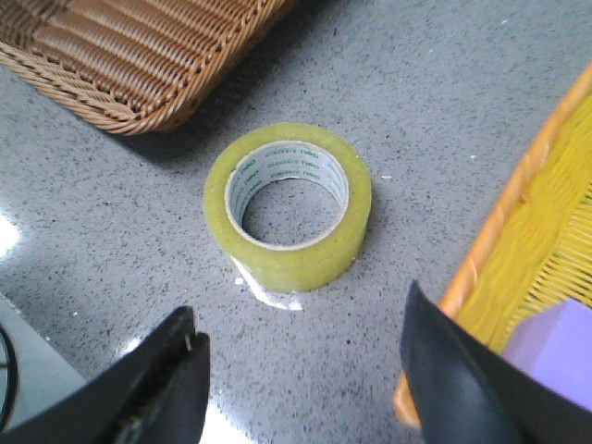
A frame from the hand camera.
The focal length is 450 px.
- How would the fingertips need to move, in millimeters along the camera axes x forward, y right, z up, to reach the yellow-green tape roll? Give x, y, z.
= (208, -12, 74)
